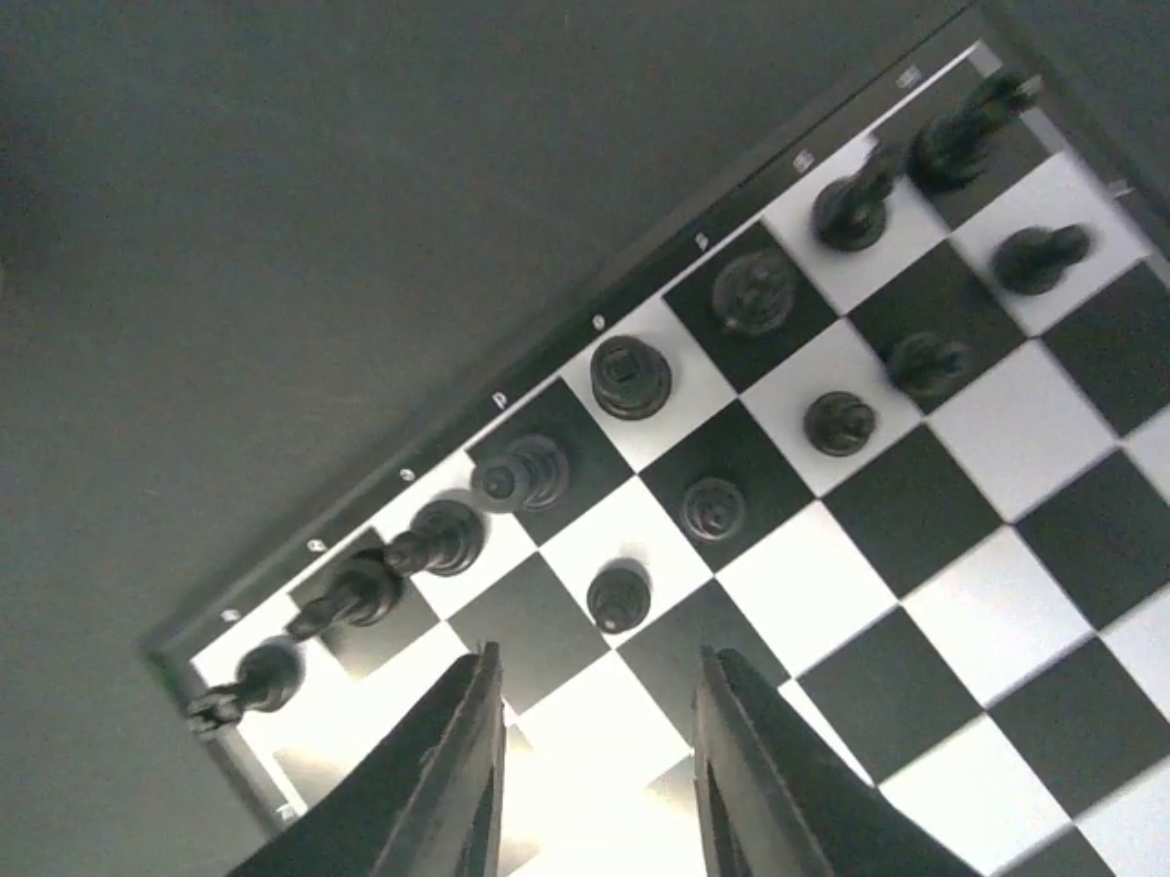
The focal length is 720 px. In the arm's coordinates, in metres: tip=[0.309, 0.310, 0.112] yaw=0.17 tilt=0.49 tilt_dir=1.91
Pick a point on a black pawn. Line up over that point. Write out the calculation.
Black pawn: at (620, 592)
Where the gripper would land: (626, 585)
Gap right in the picture ≈ -0.001 m
Gap up in the picture ≈ -0.002 m
Picture right, in the arm's axes = (cos(yaw), sin(yaw)) = (cos(0.17), sin(0.17)) = (0.986, 0.169)
Picture up, in the arm's axes = (-sin(yaw), cos(yaw)) = (-0.169, 0.986)
Move = gap right · picture right + gap up · picture up = -0.001 · (0.986, 0.169) + (-0.002) · (-0.169, 0.986) = (-0.001, -0.002) m
New position = tip + move = (0.309, 0.310) + (-0.001, -0.002) = (0.308, 0.308) m
Length of the move = √((-0.001)² + (-0.002)²) = 0.002 m
Lined up before moving (within 0.02 m)? 0.002 < 0.02, so yes
